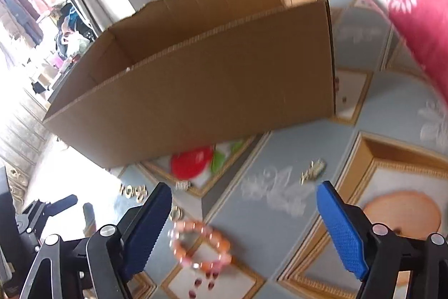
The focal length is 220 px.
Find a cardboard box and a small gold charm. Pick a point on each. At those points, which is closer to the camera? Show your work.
Cardboard box: pixel (231, 57), depth ≈ 13.0 cm
Small gold charm: pixel (316, 167), depth ≈ 16.2 cm
Depths: 13.0 < 16.2
Closer: cardboard box
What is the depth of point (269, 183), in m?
0.169
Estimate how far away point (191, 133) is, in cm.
19.4
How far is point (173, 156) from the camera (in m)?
0.220
